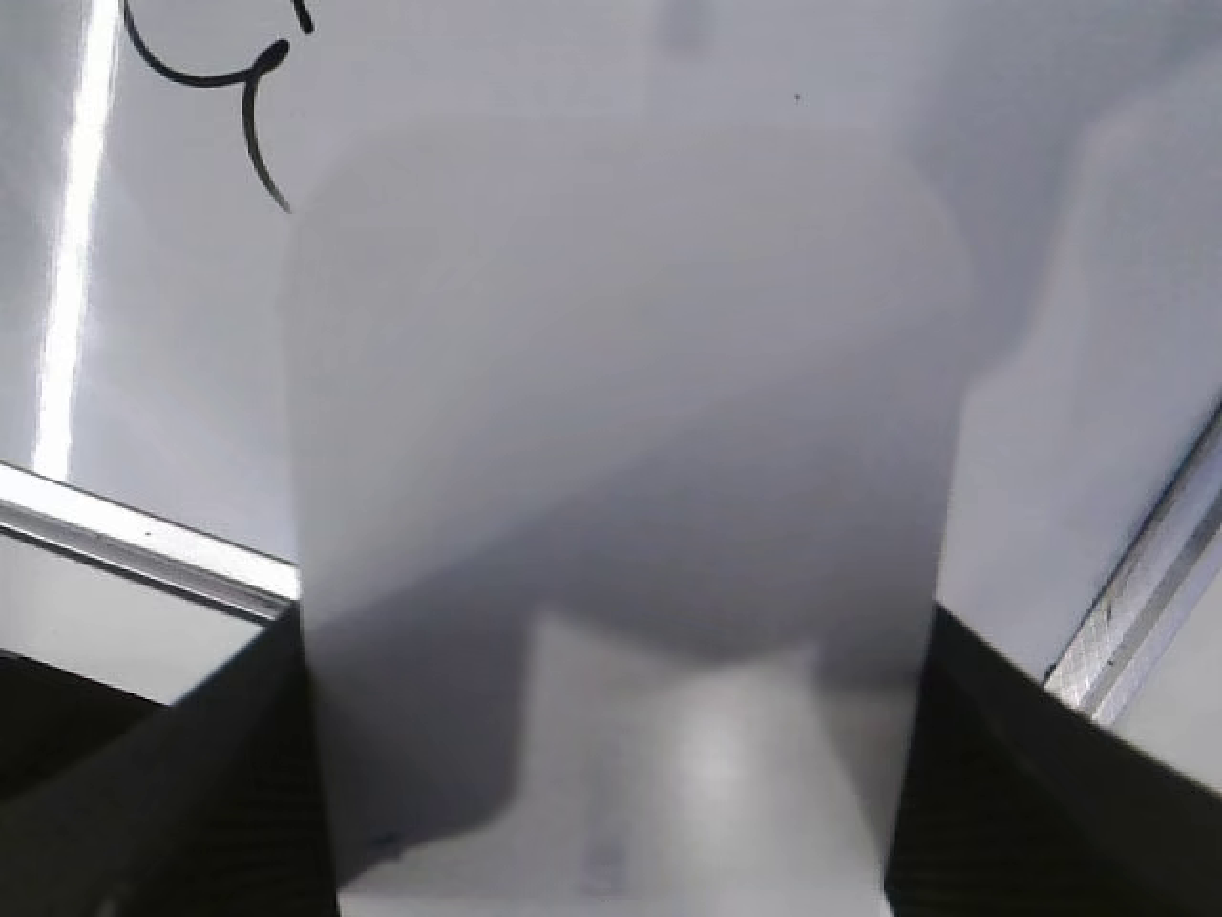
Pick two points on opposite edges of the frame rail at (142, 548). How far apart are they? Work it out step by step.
Actual size ≈ 1.6 cm
Endpoints: (132, 577), (154, 516)
Size in pixels = sqrt((154 - 132)^2 + (577 - 516)^2) = 65 px
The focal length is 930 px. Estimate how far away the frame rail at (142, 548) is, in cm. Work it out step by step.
Distance from the camera = focal length * actual size / size in pixels = 930 * 1.6 / 65 = 22.9 cm
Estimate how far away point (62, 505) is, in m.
0.240
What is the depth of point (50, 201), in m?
0.214
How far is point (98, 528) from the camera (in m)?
0.241
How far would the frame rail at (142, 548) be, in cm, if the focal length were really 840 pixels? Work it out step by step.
Distance from the camera = focal length * actual size / size in pixels = 840 * 1.6 / 65 = 20.7 cm
